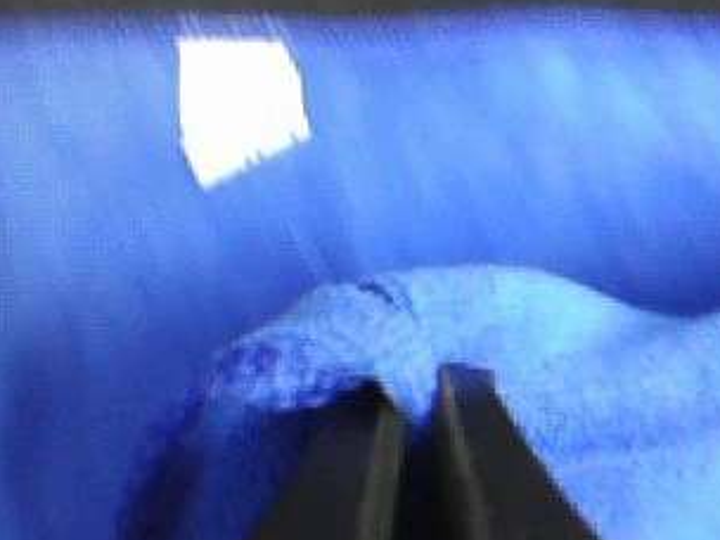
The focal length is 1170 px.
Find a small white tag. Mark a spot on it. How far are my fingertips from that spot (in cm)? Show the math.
Where the fingertips would meet: at (407, 454), depth ≈ 12.1 cm
Small white tag: at (240, 105), depth ≈ 25.1 cm
Forward = object depth − fingertip depth = 25.1 − 12.1 = 13.0 cm
Right of the fingertips ≈ -3.6 cm
Down from the fingertips ≈ -4.1 cm
Straight-line distance = √(forward² + right² + down²) = √(13.0² + (-3.6)² + (-4.1)²) = 14.1 cm
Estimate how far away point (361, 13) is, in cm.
27.8
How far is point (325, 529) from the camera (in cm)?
8.6
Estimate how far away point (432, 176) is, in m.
0.269
